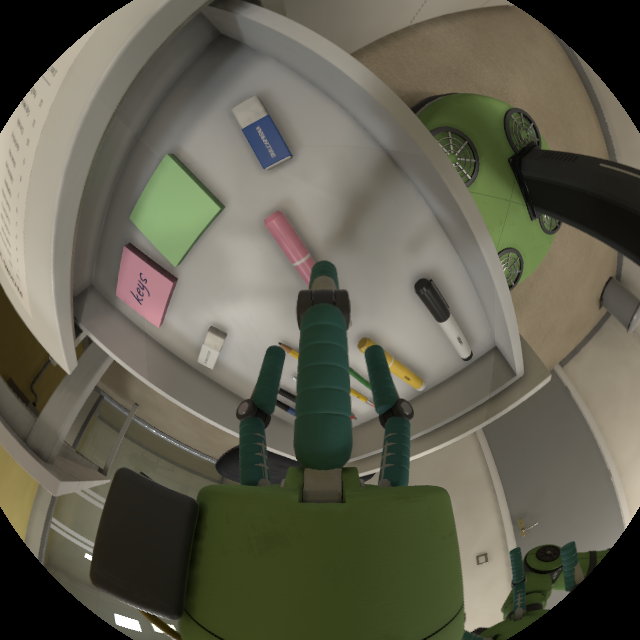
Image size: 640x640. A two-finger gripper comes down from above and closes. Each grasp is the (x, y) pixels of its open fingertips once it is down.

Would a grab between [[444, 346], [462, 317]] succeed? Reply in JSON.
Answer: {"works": true}

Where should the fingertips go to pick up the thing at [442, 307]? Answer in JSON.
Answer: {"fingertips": [[433, 333], [460, 313]]}

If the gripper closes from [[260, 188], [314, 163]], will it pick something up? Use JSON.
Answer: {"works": false, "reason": "misses"}

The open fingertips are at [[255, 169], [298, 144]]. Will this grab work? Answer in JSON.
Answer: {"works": true}

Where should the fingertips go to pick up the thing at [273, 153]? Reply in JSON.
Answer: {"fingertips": [[237, 147], [290, 119]]}

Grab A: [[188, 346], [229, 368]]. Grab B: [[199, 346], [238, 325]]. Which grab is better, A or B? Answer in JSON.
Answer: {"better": "A", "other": "finger_hits_object"}

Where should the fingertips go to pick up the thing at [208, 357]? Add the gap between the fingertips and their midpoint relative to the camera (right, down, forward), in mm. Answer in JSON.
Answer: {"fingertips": [[196, 338], [228, 354]], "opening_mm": 44, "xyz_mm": [-128, 31, 243]}

